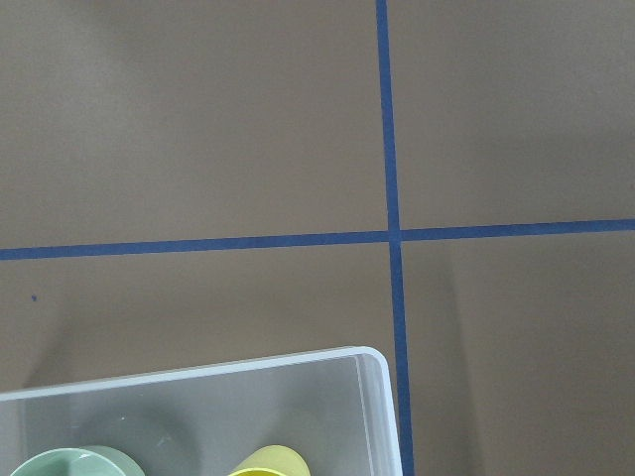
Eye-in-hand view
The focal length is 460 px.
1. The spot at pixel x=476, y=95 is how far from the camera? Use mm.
407 mm
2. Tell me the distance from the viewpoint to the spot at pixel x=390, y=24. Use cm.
41.9 cm
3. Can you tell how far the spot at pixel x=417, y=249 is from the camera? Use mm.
392 mm
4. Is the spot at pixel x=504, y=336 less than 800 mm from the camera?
yes
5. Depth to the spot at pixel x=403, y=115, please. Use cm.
40.8 cm
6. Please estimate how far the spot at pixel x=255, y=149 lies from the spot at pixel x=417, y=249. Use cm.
16.6 cm
